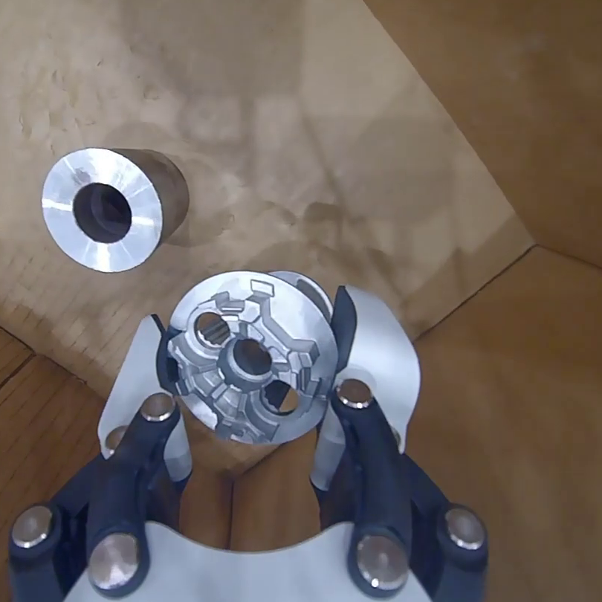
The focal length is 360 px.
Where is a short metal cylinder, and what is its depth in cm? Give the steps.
Position in the image: (108, 206)
Opposite edges: (113, 271), (117, 150)
Apparent span = sqrt((117 - 113)^2 + (271 - 150)^2) = 121 px
Actual span: about 3.8 cm
Depth = focal length * actual span / apparent span = 360 * 3.8 / 121 = 11.3 cm
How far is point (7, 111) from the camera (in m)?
0.14
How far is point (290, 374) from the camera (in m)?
0.10
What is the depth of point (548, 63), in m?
0.08
